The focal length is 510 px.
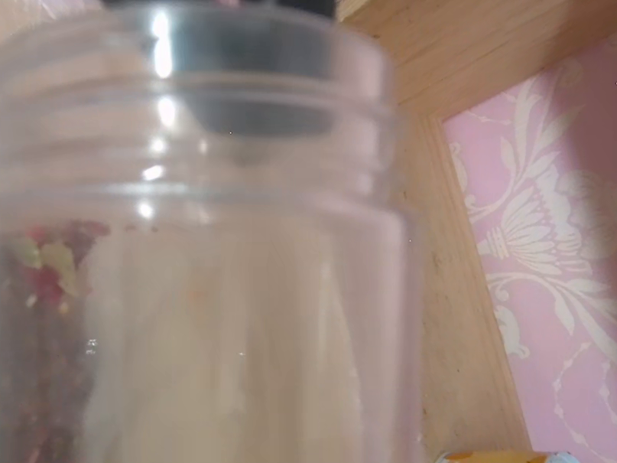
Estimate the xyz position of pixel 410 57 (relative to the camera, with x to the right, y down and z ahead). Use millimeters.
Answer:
(63, -111, 390)

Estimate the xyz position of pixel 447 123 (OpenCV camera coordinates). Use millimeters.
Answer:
(115, -89, 514)

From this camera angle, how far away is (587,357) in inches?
18.15

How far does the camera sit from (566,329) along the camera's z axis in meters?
0.469

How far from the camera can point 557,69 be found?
466mm

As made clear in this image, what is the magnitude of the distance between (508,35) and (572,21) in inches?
1.55

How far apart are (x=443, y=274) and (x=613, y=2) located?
0.626ft

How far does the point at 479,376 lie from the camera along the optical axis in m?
0.418

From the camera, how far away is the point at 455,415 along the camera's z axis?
0.375 meters

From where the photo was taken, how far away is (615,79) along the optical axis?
1.463 feet

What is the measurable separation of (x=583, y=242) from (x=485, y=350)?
0.108 metres

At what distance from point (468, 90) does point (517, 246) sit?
12.7 cm

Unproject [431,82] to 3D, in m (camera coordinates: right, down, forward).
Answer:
(0.086, -0.105, 0.435)

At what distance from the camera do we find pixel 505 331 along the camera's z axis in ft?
1.622

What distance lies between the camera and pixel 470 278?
0.455 metres

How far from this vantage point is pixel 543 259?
1.561 feet

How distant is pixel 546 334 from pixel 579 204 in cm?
9.9
